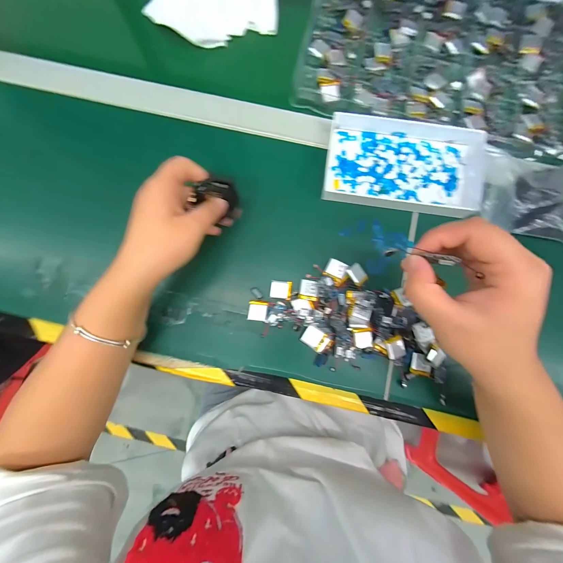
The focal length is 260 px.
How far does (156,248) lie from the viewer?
22.1 cm

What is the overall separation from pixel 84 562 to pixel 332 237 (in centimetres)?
34.1

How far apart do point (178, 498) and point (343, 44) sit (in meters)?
0.54

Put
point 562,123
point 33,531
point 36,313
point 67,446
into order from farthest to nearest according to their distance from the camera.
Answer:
point 562,123, point 36,313, point 67,446, point 33,531

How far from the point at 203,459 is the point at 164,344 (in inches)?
7.77

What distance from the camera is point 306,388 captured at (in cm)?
28.8

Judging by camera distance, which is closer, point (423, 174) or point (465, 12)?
point (423, 174)

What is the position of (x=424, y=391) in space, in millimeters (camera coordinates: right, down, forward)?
(160, 123, 290)

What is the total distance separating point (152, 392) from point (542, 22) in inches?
52.73

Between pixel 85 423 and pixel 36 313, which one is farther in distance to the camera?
pixel 36 313

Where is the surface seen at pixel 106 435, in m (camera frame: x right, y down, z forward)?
(-0.635, 0.560, 0.939)

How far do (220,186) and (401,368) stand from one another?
0.902 feet

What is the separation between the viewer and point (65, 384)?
0.22m

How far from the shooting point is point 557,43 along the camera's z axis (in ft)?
1.14

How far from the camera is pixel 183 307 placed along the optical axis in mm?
301

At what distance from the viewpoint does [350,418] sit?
39.3 cm

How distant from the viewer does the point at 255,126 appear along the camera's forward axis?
1.103ft

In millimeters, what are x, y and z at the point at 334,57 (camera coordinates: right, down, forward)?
(70, -299, 345)

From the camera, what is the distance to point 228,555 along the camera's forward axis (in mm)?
169

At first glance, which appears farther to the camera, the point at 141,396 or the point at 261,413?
the point at 141,396

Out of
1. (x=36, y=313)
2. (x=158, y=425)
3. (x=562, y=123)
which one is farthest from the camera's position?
(x=158, y=425)

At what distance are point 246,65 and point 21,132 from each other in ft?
1.33

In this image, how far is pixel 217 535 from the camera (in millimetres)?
178
